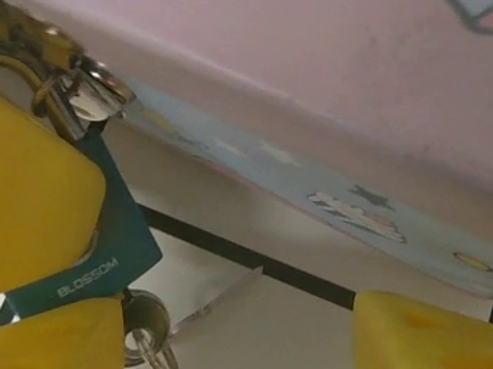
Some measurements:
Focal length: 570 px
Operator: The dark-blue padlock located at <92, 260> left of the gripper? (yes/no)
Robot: yes
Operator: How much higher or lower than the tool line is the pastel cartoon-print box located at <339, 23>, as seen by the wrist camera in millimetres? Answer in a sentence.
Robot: Offset is 55 mm up.
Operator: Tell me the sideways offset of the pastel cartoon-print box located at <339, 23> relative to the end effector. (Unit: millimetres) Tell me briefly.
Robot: Estimate: 10 mm to the right.
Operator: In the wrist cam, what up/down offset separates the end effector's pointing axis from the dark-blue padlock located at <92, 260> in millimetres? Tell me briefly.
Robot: 11 mm up in the tool frame.
